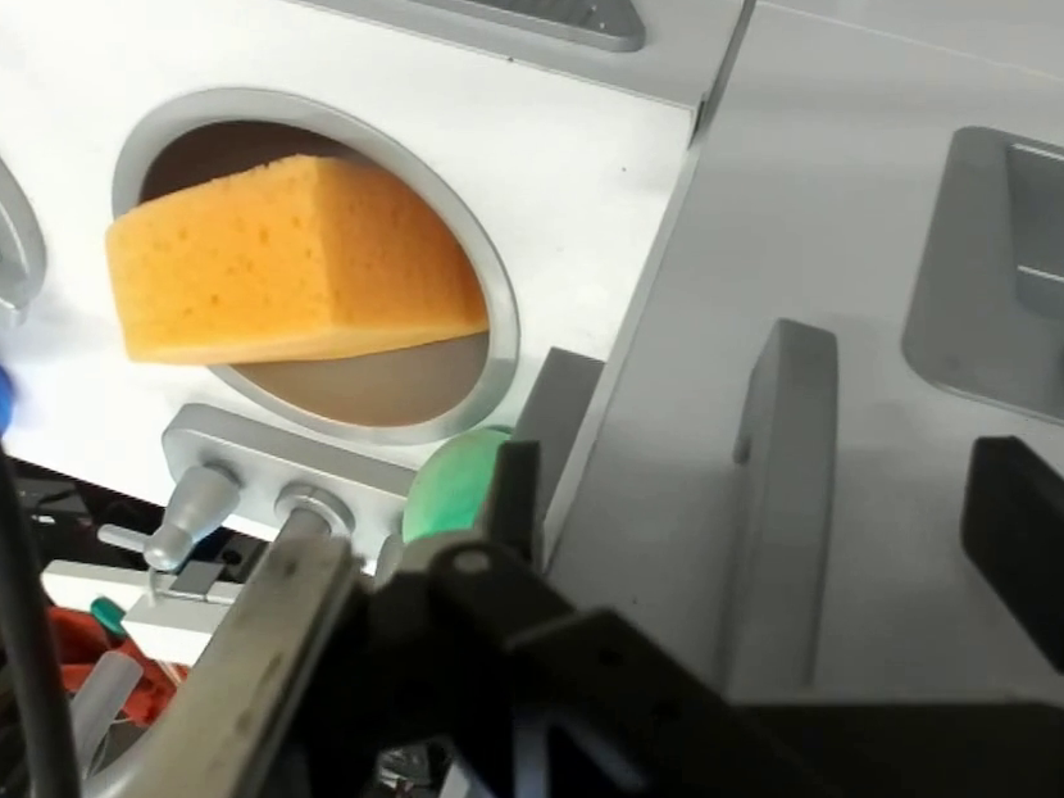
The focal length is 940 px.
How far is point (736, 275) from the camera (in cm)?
22.5
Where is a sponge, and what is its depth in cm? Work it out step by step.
Pixel: (292, 262)
Opposite edges: (113, 290), (451, 236)
Apparent span = √((451 - 113)² + (290 - 236)²) = 342 px
Actual span ≈ 11.6 cm
Depth = focal length × actual span / apparent span = 940 × 11.6 / 342 = 31.9 cm
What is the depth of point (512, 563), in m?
0.12
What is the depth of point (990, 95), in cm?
30.7
